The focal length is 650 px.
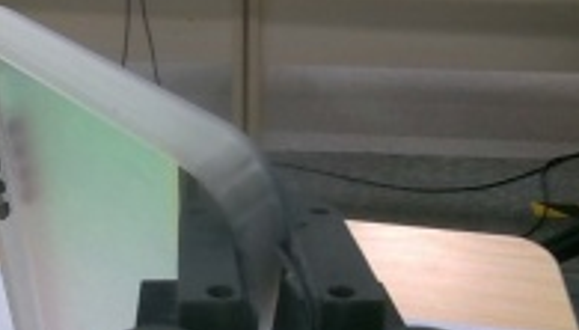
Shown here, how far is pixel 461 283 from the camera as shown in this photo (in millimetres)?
418

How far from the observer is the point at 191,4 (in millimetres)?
1423

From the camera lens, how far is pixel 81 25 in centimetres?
143.6

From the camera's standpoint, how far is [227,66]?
5.114 feet

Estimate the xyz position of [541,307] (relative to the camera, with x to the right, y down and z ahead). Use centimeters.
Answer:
(14.9, 8.7, 40.8)

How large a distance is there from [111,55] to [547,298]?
125.4cm

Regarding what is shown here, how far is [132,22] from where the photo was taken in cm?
143.4

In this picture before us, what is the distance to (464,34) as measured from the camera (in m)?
1.479

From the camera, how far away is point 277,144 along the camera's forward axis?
1.753m

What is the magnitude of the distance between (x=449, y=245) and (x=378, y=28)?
1.085 m

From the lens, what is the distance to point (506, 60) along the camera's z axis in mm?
1518

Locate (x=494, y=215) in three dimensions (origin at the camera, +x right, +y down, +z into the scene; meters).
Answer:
(0.471, 0.122, 1.591)

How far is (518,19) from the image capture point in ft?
4.787

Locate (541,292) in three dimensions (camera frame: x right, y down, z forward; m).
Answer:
(0.152, 0.079, 0.417)
